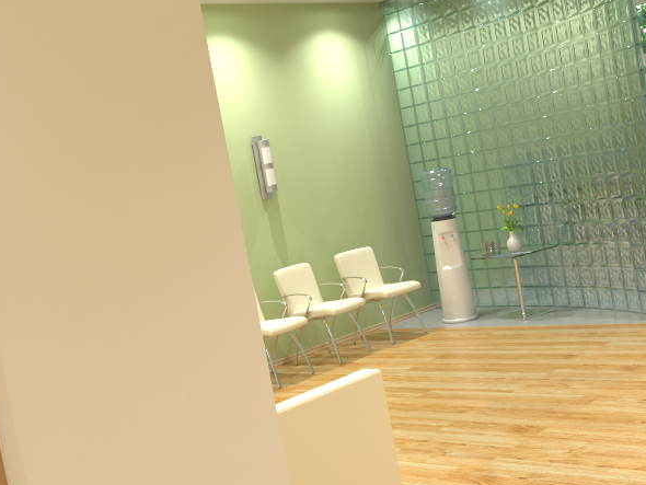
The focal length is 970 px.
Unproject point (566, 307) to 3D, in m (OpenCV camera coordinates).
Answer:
(2.31, 0.62, 9.36)

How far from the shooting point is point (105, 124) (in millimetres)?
2963

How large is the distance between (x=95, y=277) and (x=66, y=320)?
0.16 meters

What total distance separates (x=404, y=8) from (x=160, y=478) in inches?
317

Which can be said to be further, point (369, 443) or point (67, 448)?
point (369, 443)

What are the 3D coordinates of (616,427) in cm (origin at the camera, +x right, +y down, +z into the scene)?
(161, 102, 542)

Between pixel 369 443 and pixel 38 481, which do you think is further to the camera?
pixel 369 443

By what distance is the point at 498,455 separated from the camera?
5267 millimetres

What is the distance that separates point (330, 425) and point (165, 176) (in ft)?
5.06

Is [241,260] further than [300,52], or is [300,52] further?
[300,52]

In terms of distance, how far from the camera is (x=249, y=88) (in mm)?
8994

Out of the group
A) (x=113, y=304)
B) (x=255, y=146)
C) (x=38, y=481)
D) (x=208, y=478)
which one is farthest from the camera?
(x=255, y=146)

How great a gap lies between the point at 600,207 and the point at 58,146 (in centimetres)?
669

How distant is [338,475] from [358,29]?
6.83 meters

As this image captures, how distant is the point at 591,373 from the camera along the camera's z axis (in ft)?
21.9

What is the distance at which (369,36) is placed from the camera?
405 inches

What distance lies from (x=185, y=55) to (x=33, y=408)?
1.26 m

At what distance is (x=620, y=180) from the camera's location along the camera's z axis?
329 inches

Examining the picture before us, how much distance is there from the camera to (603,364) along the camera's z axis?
6899 millimetres

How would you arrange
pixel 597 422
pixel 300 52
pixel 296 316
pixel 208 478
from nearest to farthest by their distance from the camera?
pixel 208 478 < pixel 597 422 < pixel 296 316 < pixel 300 52

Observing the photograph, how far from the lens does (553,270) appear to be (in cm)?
942

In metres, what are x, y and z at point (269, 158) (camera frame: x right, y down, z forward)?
(-0.49, -0.77, 8.92)

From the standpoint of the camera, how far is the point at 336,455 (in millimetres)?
4176
